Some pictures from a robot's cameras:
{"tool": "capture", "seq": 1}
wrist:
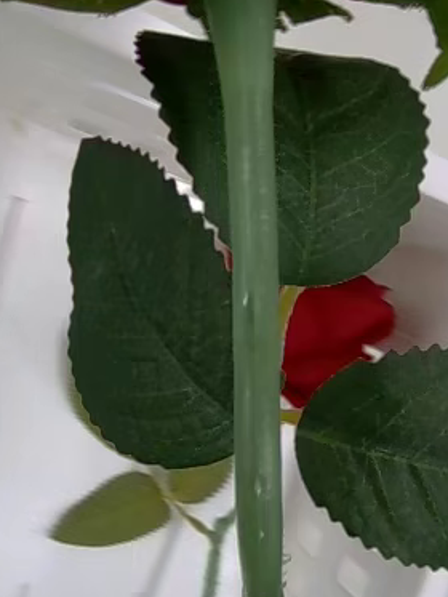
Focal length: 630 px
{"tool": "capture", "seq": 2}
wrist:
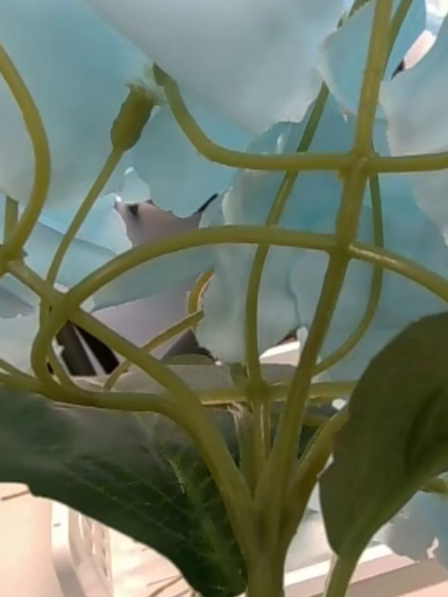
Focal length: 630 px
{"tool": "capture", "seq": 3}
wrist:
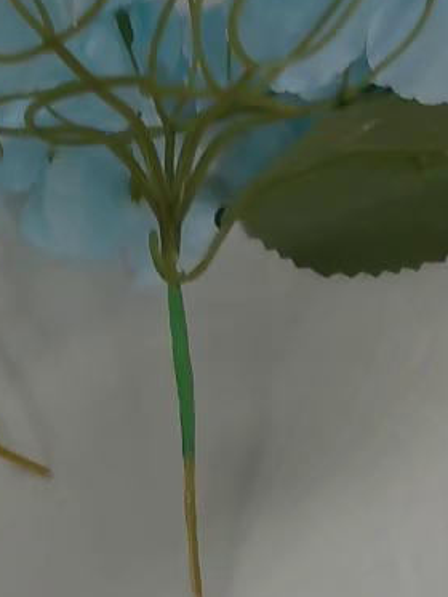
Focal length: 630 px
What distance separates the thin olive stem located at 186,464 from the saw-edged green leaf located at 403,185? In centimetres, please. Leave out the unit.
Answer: 10.7
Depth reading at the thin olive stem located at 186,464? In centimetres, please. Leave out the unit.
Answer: 19.0
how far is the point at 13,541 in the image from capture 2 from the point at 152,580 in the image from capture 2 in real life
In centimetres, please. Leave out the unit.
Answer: 19.0
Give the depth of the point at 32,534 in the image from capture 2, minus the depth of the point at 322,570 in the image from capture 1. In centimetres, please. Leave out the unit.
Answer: 37.9
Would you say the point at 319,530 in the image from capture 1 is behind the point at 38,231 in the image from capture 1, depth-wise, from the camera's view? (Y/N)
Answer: Y.
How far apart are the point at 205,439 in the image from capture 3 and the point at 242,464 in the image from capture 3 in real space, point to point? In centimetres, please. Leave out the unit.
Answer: 1.4
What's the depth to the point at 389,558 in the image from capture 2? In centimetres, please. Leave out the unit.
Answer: 53.9
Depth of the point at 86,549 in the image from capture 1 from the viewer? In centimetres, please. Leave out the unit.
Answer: 31.3
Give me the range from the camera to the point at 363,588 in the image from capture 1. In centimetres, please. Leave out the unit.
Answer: 29.1
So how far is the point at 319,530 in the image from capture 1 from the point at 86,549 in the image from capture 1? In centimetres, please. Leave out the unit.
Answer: 12.1
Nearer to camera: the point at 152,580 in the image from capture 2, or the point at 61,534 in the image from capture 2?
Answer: point at 61,534 in the image from capture 2
